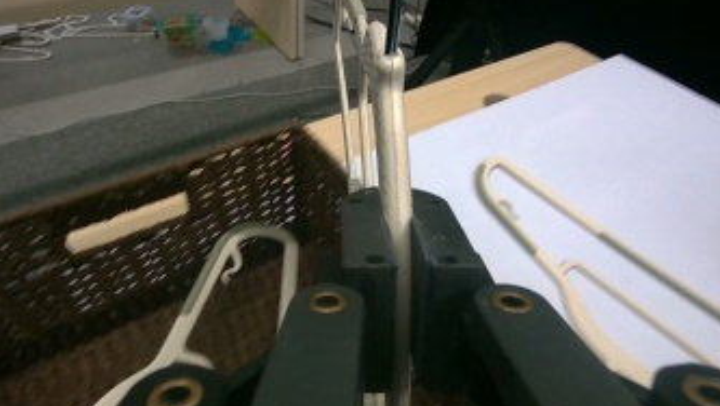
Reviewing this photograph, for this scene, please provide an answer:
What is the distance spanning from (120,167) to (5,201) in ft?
1.00

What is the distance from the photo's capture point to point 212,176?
0.33 meters

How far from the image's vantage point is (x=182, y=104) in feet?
5.39

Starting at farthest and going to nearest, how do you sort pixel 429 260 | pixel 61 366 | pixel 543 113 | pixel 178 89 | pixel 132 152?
pixel 178 89, pixel 132 152, pixel 543 113, pixel 61 366, pixel 429 260

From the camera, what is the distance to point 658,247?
45.8 cm

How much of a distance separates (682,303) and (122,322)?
0.47 meters

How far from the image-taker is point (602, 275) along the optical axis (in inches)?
16.84

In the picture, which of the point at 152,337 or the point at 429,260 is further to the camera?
the point at 152,337

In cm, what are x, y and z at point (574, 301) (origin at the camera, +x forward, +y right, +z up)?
(40.4, 18.3, -8.4)

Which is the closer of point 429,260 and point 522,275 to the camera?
point 429,260

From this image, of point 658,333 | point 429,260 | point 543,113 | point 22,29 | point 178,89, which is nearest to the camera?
point 429,260

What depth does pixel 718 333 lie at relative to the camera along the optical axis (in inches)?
15.61

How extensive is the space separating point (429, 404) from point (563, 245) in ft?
0.71

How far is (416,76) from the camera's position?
5.287 feet

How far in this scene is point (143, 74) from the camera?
175.0cm

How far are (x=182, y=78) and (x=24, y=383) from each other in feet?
5.32

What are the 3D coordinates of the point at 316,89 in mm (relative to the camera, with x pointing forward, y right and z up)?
(1777, -165, 433)

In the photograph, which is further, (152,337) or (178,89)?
(178,89)

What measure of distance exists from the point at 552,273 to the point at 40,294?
0.40 m

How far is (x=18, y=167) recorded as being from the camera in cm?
135.9

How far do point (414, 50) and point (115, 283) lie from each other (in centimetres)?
150.8

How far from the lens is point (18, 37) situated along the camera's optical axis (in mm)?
1845

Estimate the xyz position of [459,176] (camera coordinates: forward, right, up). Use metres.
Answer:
(0.504, 0.106, 0.029)
